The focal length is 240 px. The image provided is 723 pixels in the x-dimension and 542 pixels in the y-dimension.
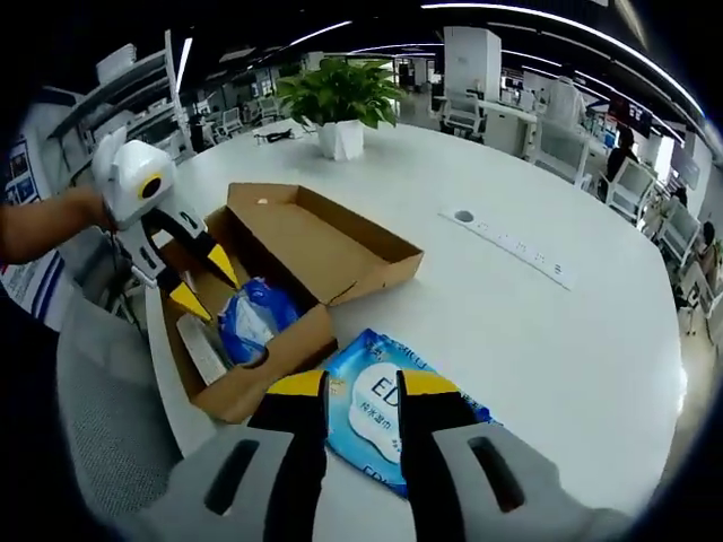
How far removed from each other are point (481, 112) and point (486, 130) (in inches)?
11.15

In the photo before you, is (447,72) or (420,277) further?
(447,72)

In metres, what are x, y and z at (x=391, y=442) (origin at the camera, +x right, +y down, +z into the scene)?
(0.024, 0.149, 0.163)

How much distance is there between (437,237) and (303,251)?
23.1 cm

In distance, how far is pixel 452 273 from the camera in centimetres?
33.6

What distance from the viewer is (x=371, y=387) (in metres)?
0.20

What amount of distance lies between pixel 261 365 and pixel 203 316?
7.8cm

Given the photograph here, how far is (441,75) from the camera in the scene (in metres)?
4.00

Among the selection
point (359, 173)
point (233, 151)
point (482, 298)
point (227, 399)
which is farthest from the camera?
point (233, 151)

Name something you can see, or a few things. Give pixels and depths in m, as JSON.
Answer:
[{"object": "blue-and-white wipes pack", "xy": [390, 412], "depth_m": 0.182}, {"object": "white table", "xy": [531, 339], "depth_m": 0.246}, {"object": "shoe box", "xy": [282, 281], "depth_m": 0.266}]

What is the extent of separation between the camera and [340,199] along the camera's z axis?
19.95 inches

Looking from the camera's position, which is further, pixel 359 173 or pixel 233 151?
pixel 233 151

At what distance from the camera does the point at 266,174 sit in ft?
2.20

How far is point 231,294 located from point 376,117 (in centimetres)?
59.2

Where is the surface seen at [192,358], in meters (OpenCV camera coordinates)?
(-0.178, 0.095, 0.189)

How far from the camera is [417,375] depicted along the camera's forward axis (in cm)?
9.3

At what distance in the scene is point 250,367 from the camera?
17.1 cm

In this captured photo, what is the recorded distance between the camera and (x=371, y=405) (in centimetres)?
18.8
